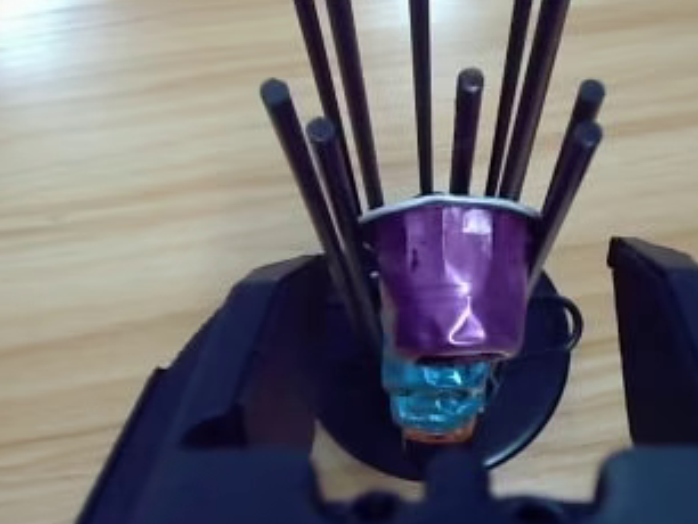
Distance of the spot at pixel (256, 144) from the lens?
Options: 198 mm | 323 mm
323 mm
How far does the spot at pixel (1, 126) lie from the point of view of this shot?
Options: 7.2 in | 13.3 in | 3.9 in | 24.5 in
13.3 in
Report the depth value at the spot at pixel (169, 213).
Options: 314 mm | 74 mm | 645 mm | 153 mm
314 mm
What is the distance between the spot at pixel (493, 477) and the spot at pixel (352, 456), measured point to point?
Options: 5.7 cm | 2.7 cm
5.7 cm
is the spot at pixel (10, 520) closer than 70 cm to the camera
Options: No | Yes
Yes
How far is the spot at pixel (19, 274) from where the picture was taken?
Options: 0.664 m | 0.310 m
0.310 m
